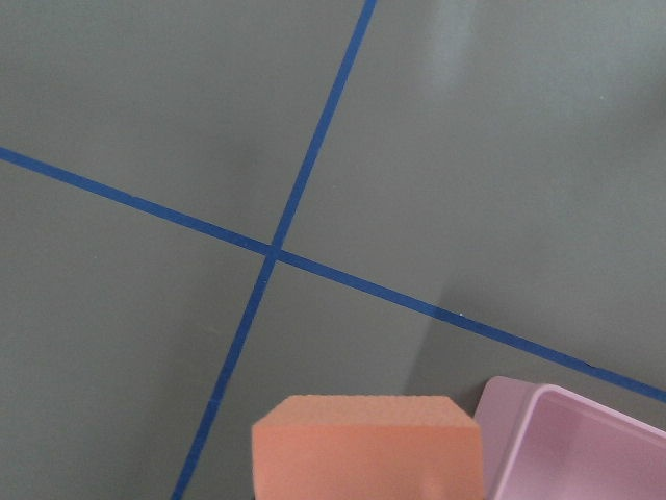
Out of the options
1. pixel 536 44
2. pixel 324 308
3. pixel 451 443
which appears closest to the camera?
pixel 451 443

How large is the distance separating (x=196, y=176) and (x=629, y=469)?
46.6cm

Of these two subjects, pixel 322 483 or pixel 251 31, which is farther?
pixel 251 31

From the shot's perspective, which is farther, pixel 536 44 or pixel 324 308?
pixel 536 44

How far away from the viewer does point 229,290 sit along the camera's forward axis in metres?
0.424

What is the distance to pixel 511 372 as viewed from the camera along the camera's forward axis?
43.4 cm

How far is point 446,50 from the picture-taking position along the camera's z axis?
0.451m

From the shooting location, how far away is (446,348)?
431 mm

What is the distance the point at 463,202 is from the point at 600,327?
6.68 inches

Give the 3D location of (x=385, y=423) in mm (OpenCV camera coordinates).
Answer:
(12, 39, 111)

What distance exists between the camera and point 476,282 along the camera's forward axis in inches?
17.22

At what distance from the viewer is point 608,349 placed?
44.0 centimetres

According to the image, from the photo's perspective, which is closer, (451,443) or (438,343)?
(451,443)

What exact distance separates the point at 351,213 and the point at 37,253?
0.274m

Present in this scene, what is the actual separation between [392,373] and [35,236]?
1.091ft

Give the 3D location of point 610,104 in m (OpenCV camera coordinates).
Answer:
(0.263, -0.140, 0.456)

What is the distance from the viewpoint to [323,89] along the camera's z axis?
0.442 meters

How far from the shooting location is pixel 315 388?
1.385ft

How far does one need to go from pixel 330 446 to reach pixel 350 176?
1.137 ft

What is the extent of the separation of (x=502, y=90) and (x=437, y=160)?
9.2 centimetres

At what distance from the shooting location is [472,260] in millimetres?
439

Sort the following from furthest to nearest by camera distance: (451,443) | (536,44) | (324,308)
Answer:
1. (536,44)
2. (324,308)
3. (451,443)

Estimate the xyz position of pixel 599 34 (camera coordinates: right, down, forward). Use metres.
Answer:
(0.256, -0.208, 0.460)
